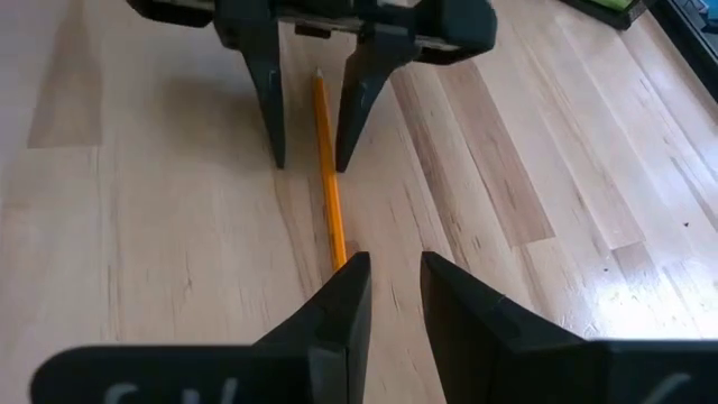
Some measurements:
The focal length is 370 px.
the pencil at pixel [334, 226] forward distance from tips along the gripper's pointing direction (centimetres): 9
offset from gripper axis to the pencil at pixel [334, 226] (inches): left by 1 / down by 1
